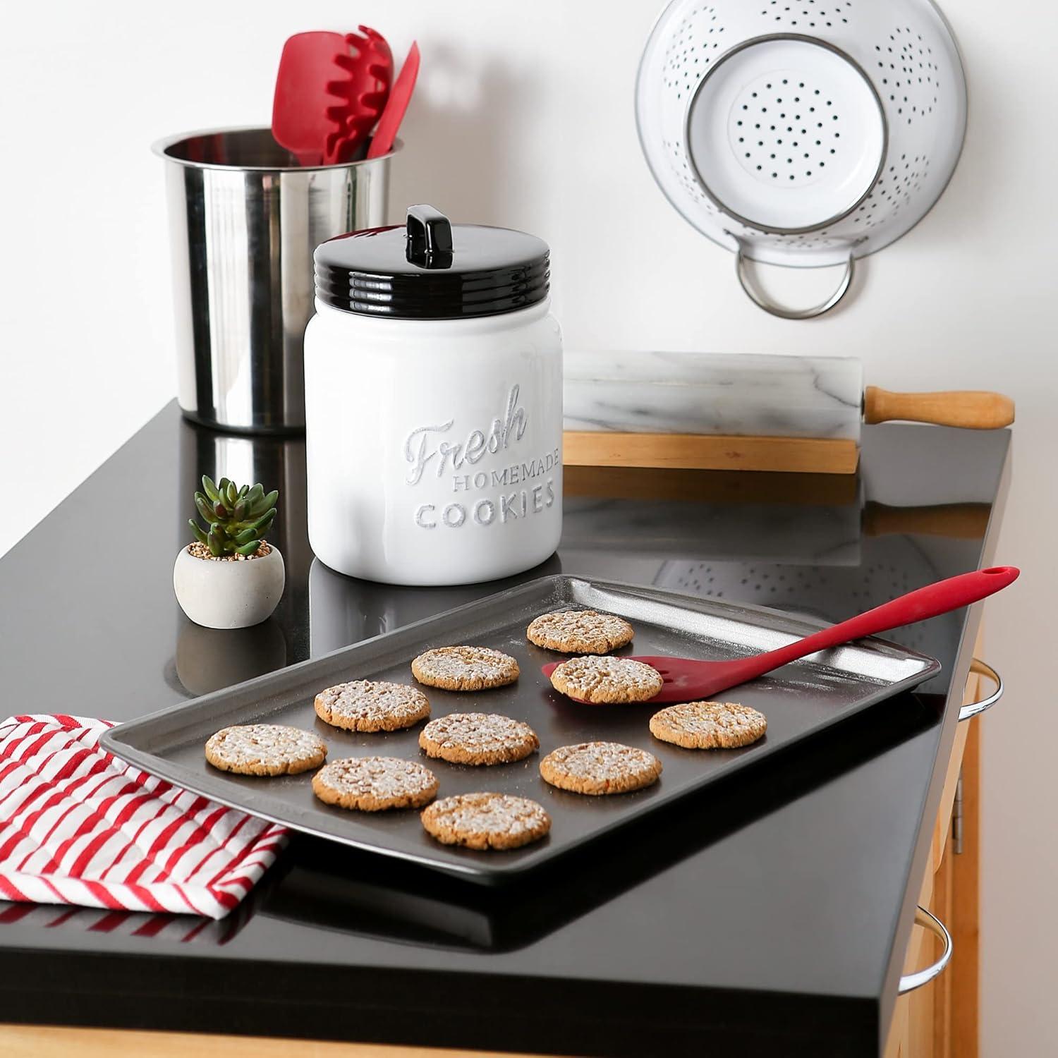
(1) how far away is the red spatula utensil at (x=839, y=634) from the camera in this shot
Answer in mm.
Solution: 1322
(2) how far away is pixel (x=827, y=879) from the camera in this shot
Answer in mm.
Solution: 1131
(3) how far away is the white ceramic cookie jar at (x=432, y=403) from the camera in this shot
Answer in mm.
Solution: 1435
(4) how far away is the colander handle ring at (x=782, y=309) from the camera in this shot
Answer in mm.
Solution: 1902
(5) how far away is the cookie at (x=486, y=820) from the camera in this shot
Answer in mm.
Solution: 1124
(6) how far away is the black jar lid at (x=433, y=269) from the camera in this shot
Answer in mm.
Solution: 1416
